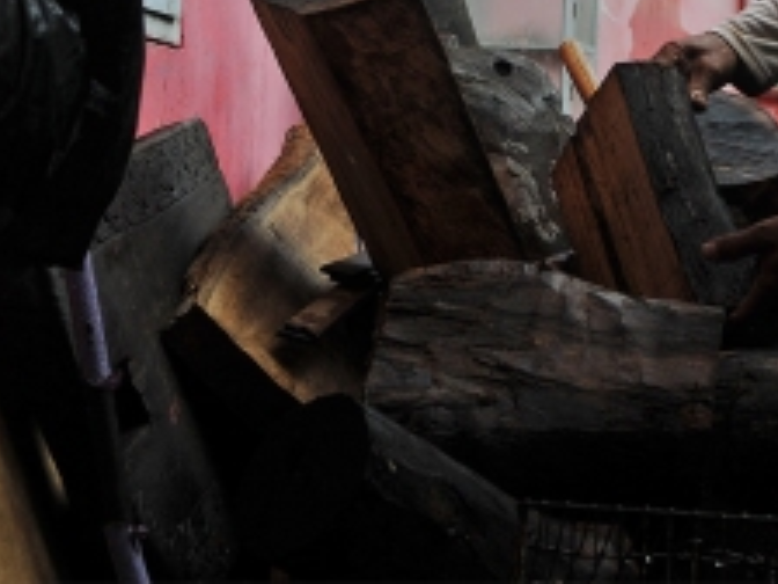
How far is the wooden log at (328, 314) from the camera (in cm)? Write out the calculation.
Endpoints: (291, 338), (369, 289)
True size ≈ 17.3 cm
Apparent size = sqrt((369 - 291)^2 + (338 - 289)^2) = 92 px
Focal length ≈ 2070 px
Depth = focal length * true size / apparent size = 2070 * 17.3 / 92 = 389.2 cm
